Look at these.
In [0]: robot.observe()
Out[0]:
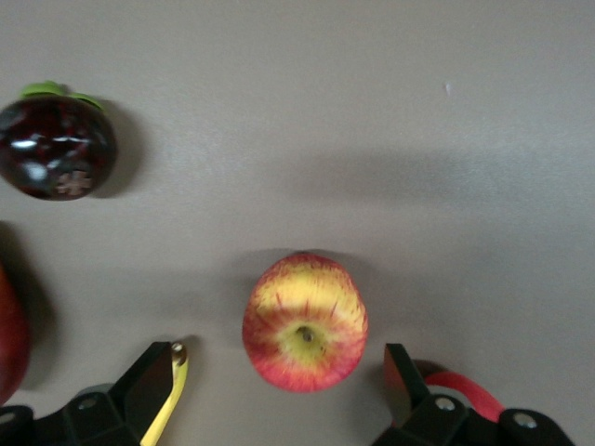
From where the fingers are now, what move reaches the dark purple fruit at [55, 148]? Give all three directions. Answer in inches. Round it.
left by 5 in, then up by 4 in, then forward by 1 in

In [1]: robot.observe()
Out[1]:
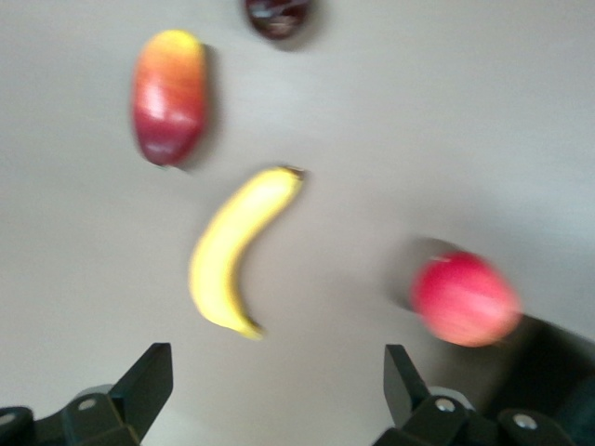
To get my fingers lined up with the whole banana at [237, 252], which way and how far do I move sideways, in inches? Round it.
left by 2 in

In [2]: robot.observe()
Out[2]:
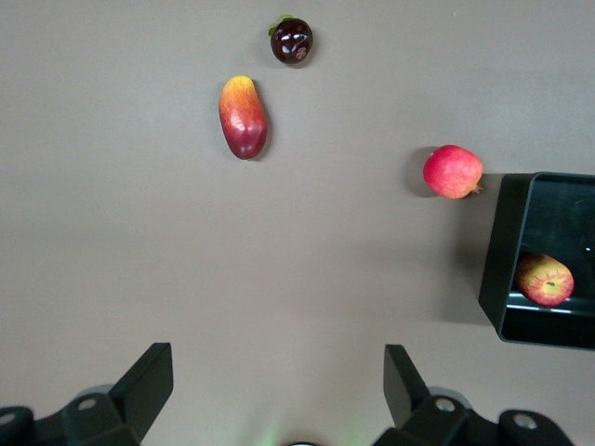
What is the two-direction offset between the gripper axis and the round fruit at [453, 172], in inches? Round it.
right by 9 in, then up by 4 in

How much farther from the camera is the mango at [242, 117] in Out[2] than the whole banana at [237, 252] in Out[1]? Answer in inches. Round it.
6 in

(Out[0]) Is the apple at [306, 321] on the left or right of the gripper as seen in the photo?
right

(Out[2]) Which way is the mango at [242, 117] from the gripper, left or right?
left

